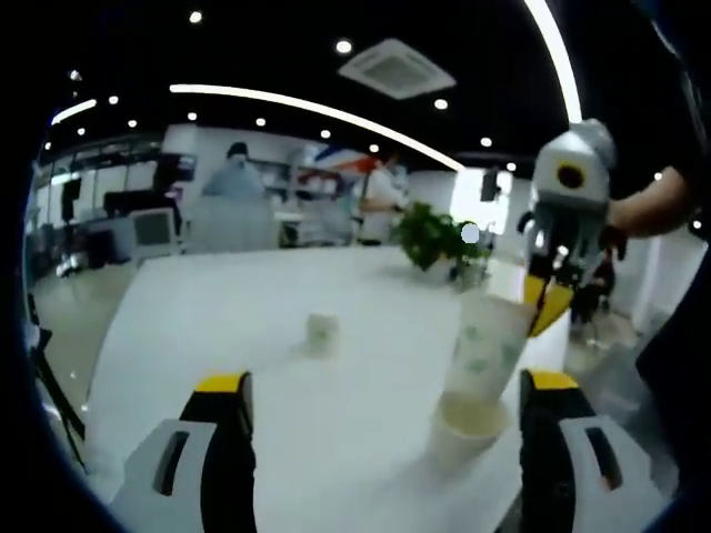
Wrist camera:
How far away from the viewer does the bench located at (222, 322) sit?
0.413 meters
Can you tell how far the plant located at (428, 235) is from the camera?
0.812 meters
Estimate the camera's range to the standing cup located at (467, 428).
0.156 meters
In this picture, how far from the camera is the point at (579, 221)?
0.155 meters
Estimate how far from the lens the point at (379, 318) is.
0.570 meters
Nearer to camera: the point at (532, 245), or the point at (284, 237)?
The point at (532, 245)
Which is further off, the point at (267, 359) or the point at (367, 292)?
The point at (367, 292)
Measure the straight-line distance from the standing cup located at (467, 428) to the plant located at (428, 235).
0.712 meters
